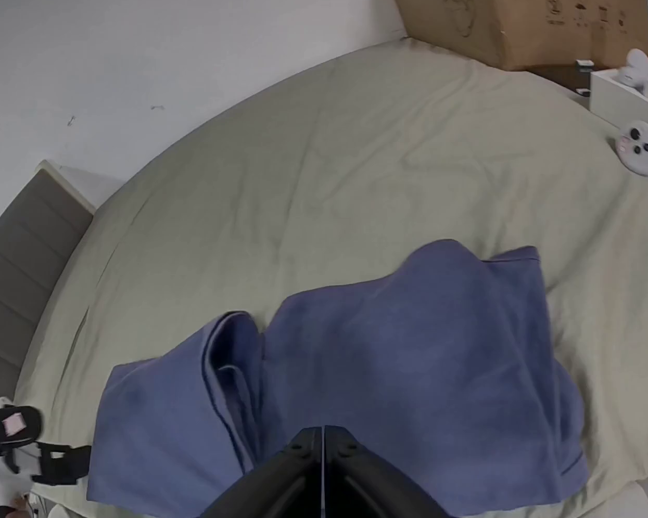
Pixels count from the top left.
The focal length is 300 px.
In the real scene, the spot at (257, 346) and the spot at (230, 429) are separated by 0.073 m, point to point.
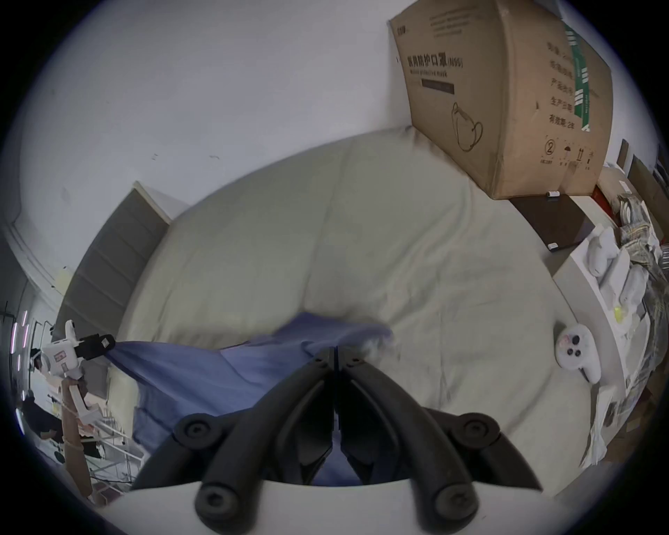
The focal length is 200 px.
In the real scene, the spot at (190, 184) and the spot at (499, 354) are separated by 1.345 m, point to point.
